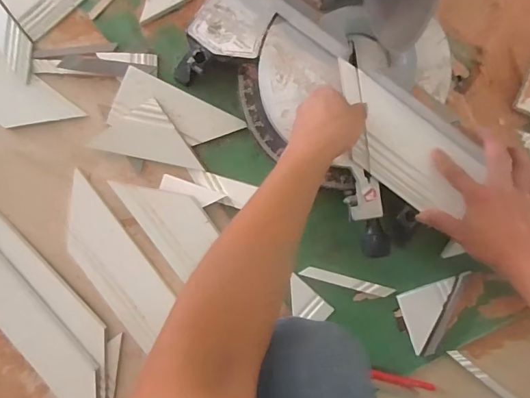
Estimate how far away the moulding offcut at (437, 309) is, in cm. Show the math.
Endpoints: (396, 298), (470, 274)
Physical size ≈ 12.1 cm
Size in pixels = sqrt((470 - 396)^2 + (298 - 274)^2) = 78 px
Focal length ≈ 410 px
Distance = focal length * physical size / size in pixels = 410 * 12.1 / 78 = 63.6 cm
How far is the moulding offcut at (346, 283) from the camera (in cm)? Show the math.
Endpoints: (302, 270), (391, 294)
Physical size ≈ 14.5 cm
Size in pixels = sqrt((391 - 302)^2 + (294 - 270)^2) = 92 px
Distance = focal length * physical size / size in pixels = 410 * 14.5 / 92 = 64.6 cm
